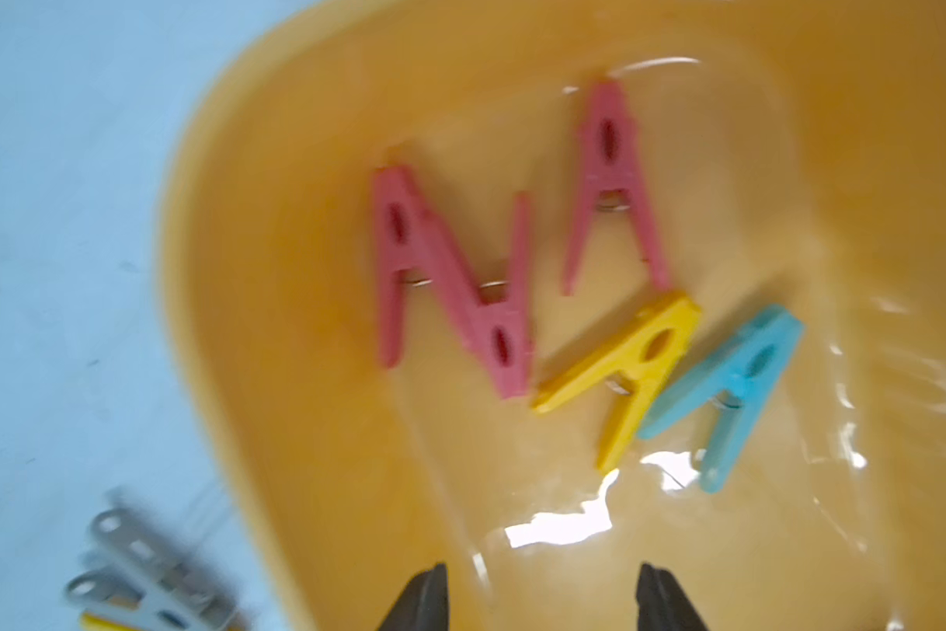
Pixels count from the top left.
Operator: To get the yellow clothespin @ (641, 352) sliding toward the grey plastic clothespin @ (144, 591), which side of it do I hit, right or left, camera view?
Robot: right
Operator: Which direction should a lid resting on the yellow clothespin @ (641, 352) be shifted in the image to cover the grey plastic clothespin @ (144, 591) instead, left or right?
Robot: left
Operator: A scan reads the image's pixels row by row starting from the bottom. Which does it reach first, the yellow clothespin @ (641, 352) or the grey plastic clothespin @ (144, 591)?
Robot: the grey plastic clothespin
